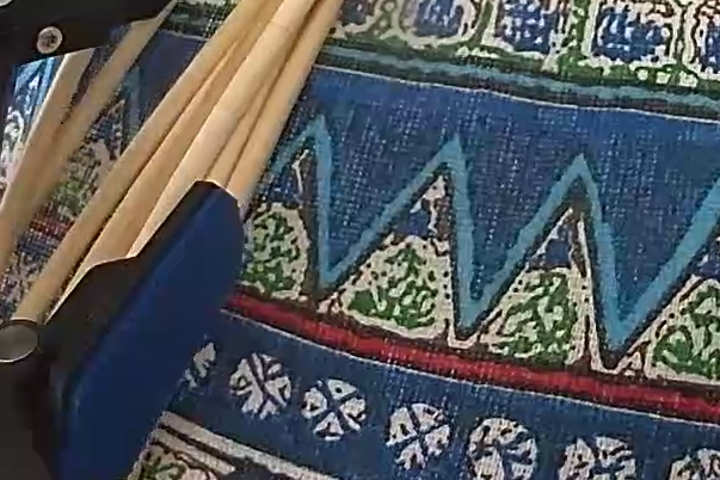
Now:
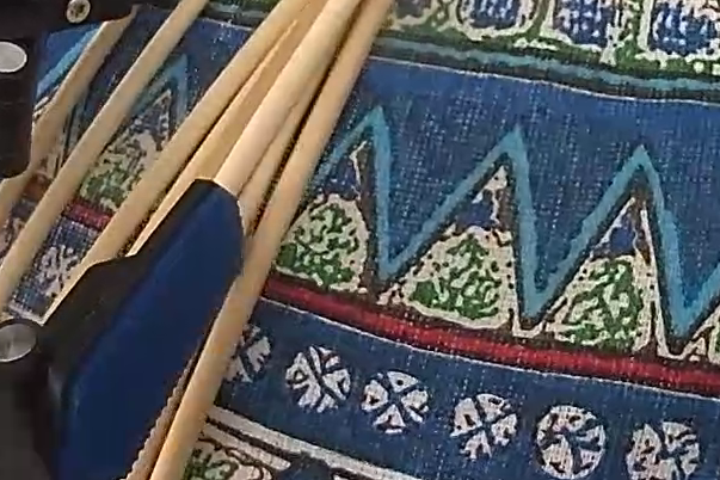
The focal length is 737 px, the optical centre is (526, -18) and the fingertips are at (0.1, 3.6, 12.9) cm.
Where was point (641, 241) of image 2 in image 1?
[578, 253]
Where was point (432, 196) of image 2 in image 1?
[372, 206]
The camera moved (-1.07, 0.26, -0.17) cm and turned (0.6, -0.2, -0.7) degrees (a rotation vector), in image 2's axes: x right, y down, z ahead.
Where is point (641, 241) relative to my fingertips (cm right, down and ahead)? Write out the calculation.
Same point in image 1: (578, 253)
Lens distortion: significant, but it mostly cancels in the depth
Corrected for the turn = (578, 253) rotated by (-0.6, 0.2, 0.7) degrees = (577, 262)
Shift in x = 577 - 641 = -64 px
Pixels from centre = 577 - 526 = 51 px
Depth = (focal length · move right - pixels from centre · move ahead) / shift = (737 · (-1.07) - 51 · (-0.17)) / (-64) = (-788.59 - (-8.67)) / (-64) = -779.92 / (-64) = 12.2 cm
Right of the camera ≈ 2.0 cm
Down from the camera ≈ 4.5 cm
Offset = (right, down, depth) - fingertips = (2.0, 4.5, 12.2) - (0.1, 3.6, 12.9) = (1.9, 0.9, -0.7) cm
Between the fingers? yes
